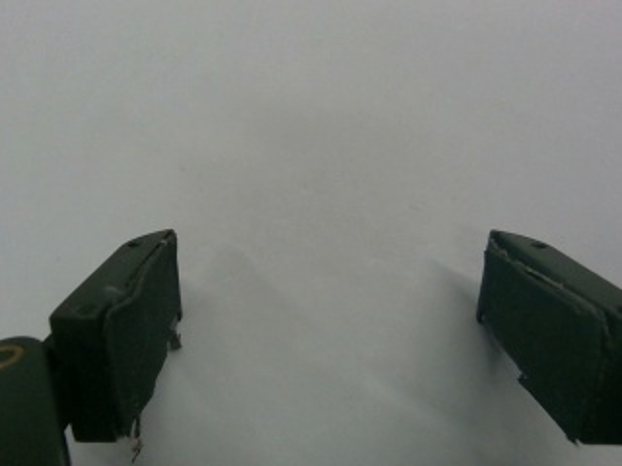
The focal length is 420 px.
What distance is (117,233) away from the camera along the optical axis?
11.9cm

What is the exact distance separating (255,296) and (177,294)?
0.067ft

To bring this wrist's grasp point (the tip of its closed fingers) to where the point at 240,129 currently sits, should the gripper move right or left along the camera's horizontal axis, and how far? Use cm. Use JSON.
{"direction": "left", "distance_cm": 2.8}

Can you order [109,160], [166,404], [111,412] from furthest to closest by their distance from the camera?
[109,160] → [166,404] → [111,412]

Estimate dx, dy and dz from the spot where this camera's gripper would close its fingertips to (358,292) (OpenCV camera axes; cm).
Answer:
(0.8, 0.9, 0.1)

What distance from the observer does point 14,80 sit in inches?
5.75

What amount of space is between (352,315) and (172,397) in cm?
4.9

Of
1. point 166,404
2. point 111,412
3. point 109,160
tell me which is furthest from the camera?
point 109,160

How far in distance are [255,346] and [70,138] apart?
9.2cm

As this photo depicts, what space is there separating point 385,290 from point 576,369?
2.05 inches

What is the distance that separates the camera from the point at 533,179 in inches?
5.32

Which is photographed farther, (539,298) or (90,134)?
(90,134)

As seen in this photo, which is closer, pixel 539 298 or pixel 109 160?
pixel 539 298

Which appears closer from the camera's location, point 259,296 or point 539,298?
point 539,298

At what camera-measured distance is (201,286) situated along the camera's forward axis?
4.45 inches

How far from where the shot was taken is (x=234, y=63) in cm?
15.6

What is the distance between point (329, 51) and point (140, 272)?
122 mm

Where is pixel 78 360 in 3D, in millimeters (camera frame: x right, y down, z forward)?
(-34, 19, 61)

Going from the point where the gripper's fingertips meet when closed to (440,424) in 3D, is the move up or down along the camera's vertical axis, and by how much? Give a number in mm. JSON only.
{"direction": "down", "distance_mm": 38}

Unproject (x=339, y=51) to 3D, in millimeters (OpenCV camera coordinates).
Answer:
(11, -69, 161)

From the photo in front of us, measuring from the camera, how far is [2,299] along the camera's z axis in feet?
0.351

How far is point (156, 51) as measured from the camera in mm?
157

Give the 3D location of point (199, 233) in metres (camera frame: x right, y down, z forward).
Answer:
(-0.032, 0.000, 0.120)

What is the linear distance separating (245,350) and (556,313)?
68 millimetres

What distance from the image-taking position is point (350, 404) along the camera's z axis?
0.101 meters

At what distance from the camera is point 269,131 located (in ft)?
0.459

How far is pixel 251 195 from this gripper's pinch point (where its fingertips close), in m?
0.032
